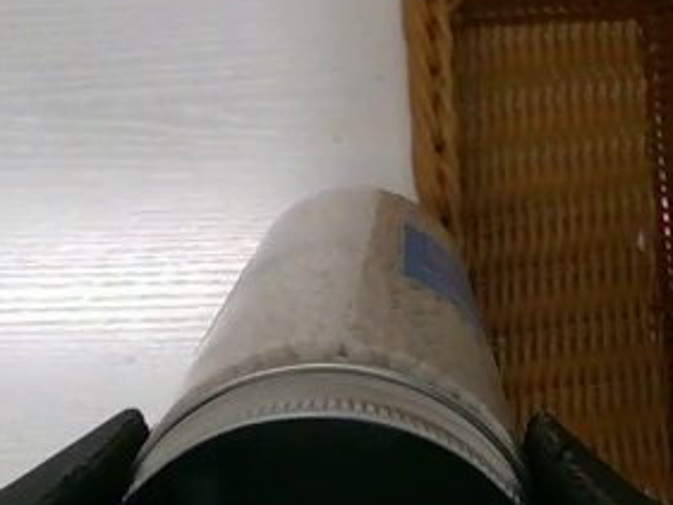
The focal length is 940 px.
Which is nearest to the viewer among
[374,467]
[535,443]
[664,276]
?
[374,467]

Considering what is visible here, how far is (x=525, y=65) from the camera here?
0.396 meters

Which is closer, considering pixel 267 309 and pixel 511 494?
pixel 511 494

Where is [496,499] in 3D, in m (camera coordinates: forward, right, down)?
(0.105, 0.018, 0.028)

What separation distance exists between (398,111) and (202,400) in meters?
0.301

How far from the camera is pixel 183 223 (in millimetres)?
404

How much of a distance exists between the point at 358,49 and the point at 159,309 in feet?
0.457

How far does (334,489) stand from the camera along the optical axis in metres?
0.105

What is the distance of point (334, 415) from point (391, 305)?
0.148ft

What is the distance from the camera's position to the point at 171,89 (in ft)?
1.329

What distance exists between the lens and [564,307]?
39.7cm

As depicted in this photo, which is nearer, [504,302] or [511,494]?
[511,494]

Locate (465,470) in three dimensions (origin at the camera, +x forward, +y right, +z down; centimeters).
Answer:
(10.5, 1.5, 2.5)

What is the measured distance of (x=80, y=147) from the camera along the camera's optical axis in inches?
15.93

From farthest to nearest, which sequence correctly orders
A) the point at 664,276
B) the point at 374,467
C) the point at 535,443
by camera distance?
the point at 664,276
the point at 535,443
the point at 374,467

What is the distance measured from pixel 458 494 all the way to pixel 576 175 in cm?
31.0

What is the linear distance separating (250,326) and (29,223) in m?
0.287

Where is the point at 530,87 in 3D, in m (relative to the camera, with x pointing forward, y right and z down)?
(0.396, 0.081, -0.069)

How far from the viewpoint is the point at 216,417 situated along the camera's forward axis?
0.110 metres

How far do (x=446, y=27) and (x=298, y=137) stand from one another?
0.088m

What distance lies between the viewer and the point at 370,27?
15.95 inches

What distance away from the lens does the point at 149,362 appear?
404mm
